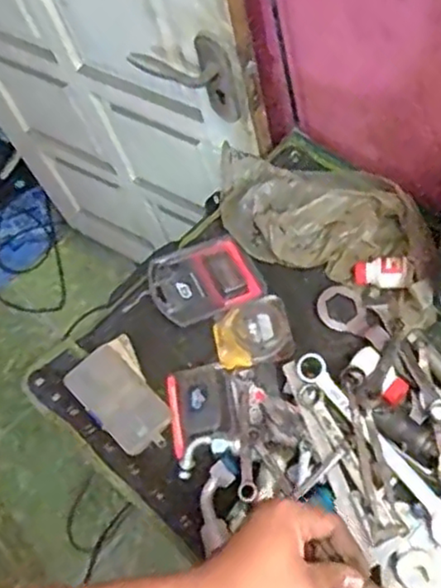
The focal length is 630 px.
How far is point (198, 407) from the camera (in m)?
0.73
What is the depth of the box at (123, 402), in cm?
75.0
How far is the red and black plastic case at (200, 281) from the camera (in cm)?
84.8
